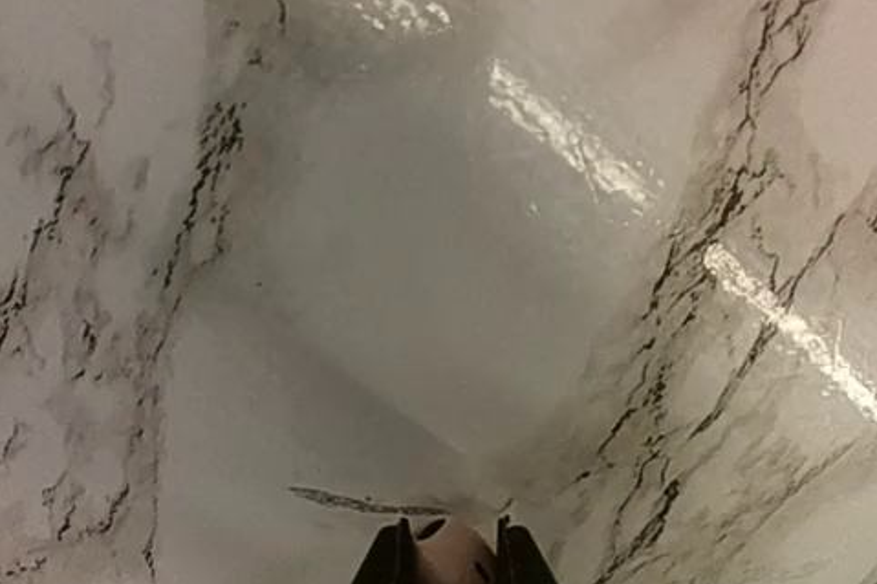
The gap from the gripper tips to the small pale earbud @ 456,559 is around 0.8 cm.
